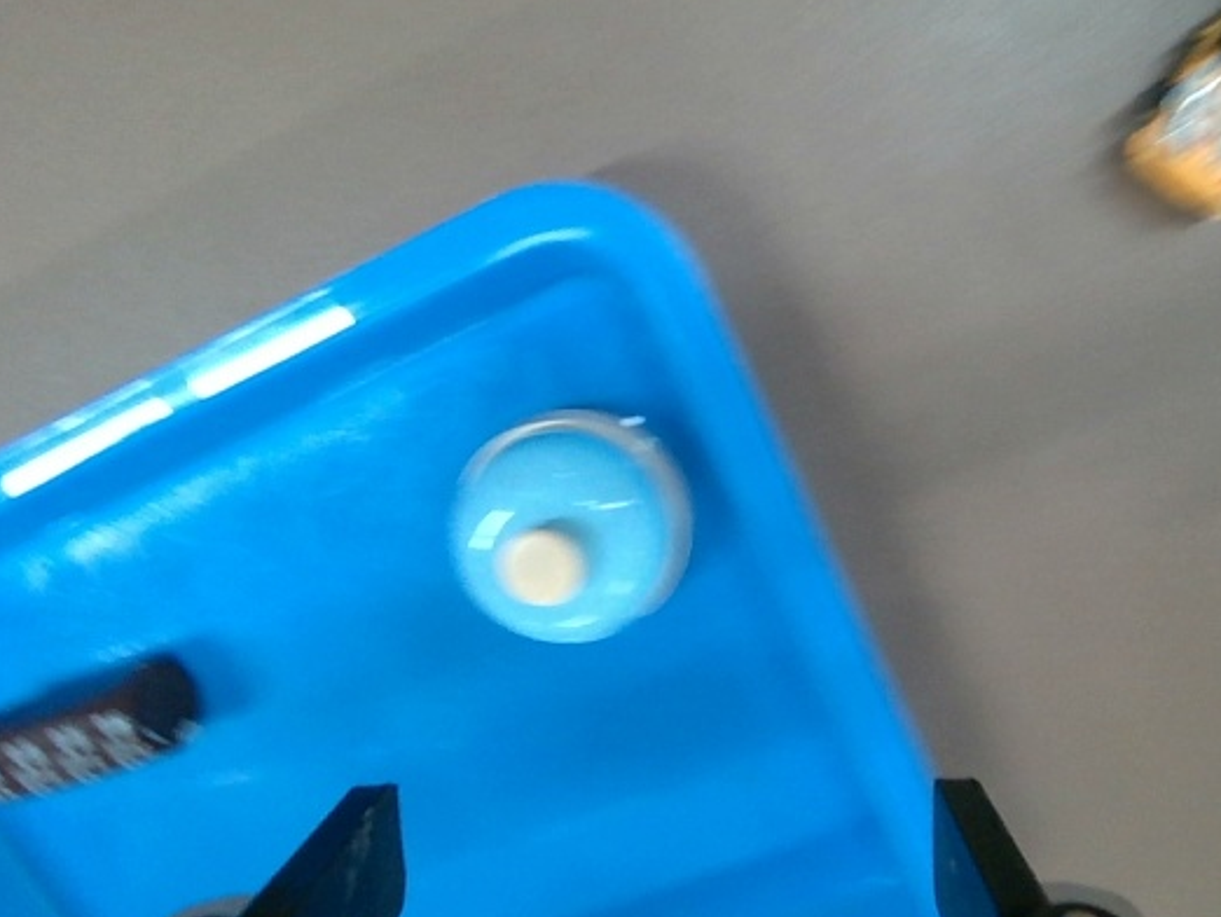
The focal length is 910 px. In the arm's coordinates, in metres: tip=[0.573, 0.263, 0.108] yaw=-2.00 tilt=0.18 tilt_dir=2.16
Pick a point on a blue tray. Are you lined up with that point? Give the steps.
Blue tray: at (665, 817)
Spot straight below the gripper: (720, 571)
Offset right in the picture ≈ -0.020 m
Offset up in the picture ≈ -0.087 m
Picture right, in the arm's axes = (cos(yaw), sin(yaw)) = (cos(-2.00), sin(-2.00)) = (-0.416, -0.909)
Picture up, in the arm's axes = (-sin(yaw), cos(yaw)) = (0.909, -0.416)
Move = offset right * picture right + offset up * picture up = -0.020 * (-0.416, -0.909) + (-0.087) * (0.909, -0.416) = (-0.071, 0.054) m
Target = tip + move = (0.573, 0.263) + (-0.071, 0.054) = (0.502, 0.317) m
Length of the move = sqrt((-0.071)^2 + 0.054^2) = 0.089 m
Lined up (within 0.02 m)? 0.089 >= 0.02, so no
